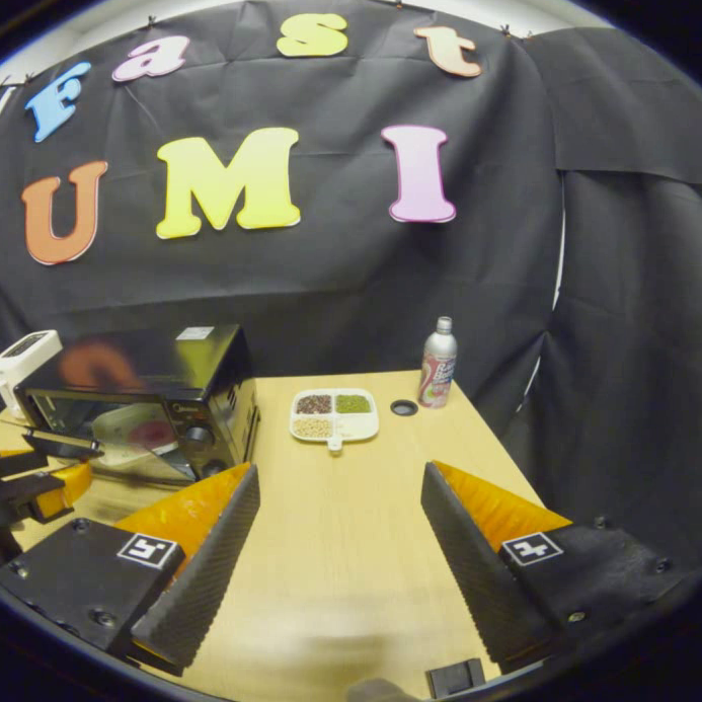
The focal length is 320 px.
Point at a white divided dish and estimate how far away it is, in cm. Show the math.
Pixel: (353, 426)
Edge pixels: (290, 420), (378, 420)
Apparent size = 378 - 290 = 88 px
True size ≈ 15.9 cm
Distance = focal length · true size / apparent size = 320 · 15.9 / 88 = 57.8 cm
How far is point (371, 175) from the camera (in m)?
0.640
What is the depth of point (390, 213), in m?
0.673
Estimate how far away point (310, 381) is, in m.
0.728
